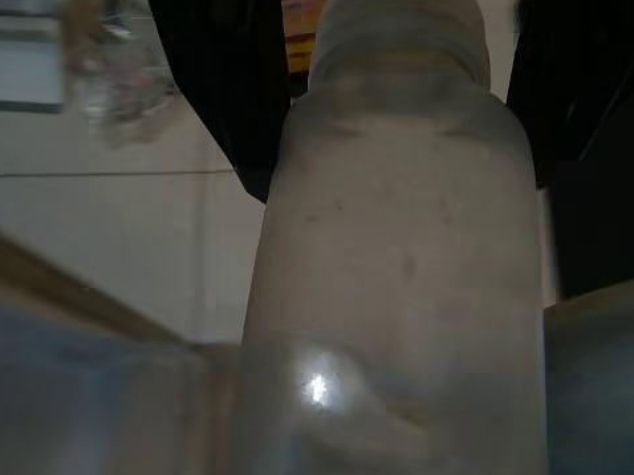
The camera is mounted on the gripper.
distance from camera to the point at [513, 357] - 64 mm
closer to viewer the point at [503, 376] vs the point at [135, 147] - the point at [503, 376]
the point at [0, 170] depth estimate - 891 mm
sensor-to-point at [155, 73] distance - 859 mm
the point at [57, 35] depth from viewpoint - 890 mm
